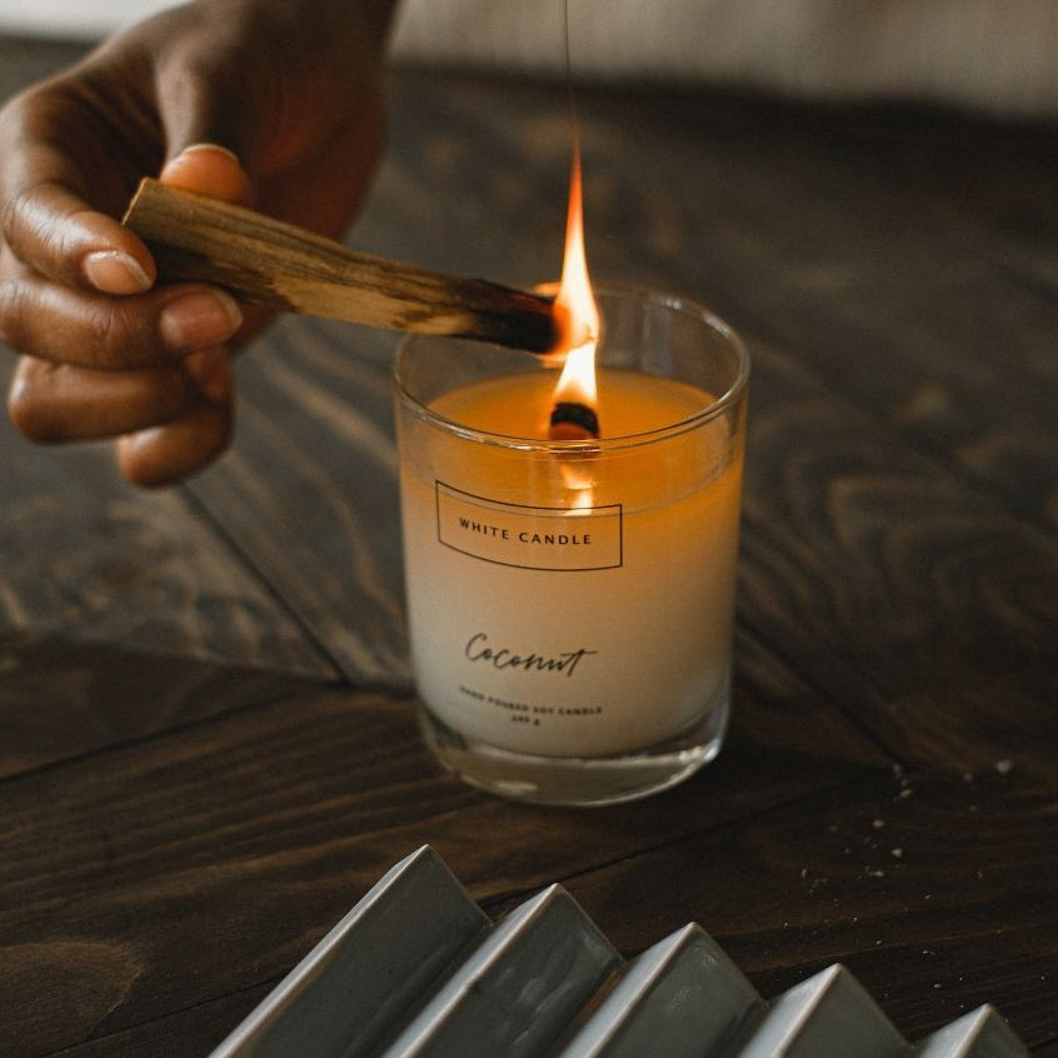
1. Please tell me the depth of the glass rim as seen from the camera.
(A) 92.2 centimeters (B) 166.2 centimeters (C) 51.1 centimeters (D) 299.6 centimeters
C
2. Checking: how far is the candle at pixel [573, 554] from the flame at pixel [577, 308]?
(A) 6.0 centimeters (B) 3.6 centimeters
A
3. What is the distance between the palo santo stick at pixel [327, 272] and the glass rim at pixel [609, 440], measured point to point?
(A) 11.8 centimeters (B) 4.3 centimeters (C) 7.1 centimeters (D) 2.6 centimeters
C
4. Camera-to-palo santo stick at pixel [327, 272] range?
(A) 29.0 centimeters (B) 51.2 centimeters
B
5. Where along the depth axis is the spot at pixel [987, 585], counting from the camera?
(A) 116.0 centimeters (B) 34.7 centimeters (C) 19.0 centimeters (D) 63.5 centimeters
D
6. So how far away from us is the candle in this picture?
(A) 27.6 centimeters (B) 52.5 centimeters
B
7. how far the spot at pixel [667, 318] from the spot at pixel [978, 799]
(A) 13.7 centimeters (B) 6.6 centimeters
A
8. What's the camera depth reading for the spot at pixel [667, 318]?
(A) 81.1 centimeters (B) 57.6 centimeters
B
